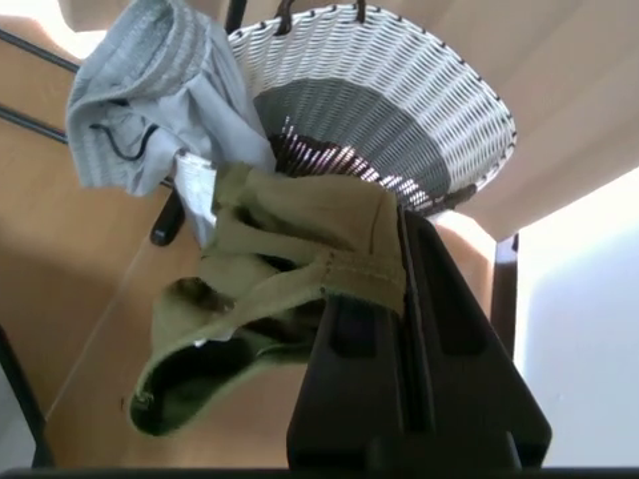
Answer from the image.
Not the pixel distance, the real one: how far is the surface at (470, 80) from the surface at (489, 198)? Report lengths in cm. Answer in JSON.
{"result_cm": 47}
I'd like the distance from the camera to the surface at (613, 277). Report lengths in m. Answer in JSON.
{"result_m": 0.82}
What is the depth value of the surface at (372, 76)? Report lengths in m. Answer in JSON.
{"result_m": 0.74}
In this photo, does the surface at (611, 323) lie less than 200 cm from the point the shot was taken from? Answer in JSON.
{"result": true}
